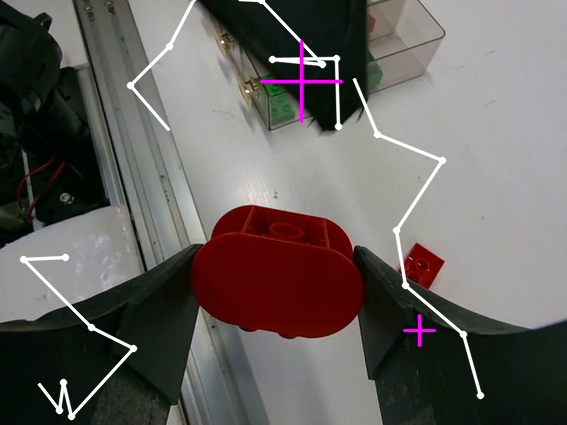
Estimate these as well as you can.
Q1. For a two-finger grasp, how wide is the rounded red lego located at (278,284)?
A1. 2.4 inches.

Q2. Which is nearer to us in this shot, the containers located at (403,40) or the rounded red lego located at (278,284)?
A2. The rounded red lego.

